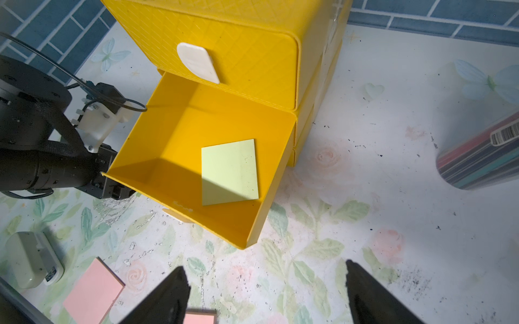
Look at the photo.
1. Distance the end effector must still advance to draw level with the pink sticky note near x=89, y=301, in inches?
Approximately 4.3 in.
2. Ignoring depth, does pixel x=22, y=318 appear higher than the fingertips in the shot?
No.
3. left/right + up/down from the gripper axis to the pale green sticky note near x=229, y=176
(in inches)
The gripper should go 1.8 in left and 1.1 in down.
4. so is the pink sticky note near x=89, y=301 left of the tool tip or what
yes
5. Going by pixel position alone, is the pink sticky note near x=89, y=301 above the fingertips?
No.
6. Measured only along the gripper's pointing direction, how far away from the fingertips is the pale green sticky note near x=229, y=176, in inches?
Around 5.9 in forward.
